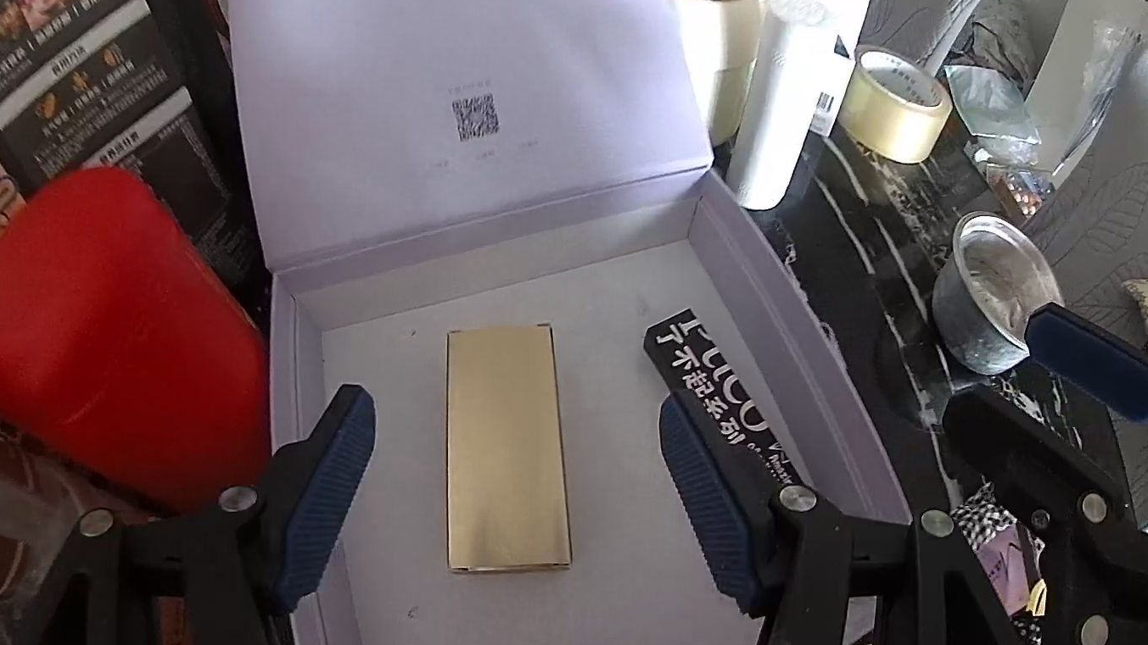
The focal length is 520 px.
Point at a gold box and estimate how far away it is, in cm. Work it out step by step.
Pixel: (506, 469)
Edges: (447, 451), (561, 446)
Size in pixels = √((561 - 447)² + (451 - 446)²) = 114 px
True size ≈ 4.3 cm
Depth = focal length × true size / size in pixels = 520 × 4.3 / 114 = 19.6 cm
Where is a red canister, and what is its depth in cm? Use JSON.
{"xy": [101, 336], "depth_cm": 11.5}
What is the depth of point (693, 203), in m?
0.26
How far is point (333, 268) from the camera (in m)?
0.23
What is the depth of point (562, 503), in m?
0.17
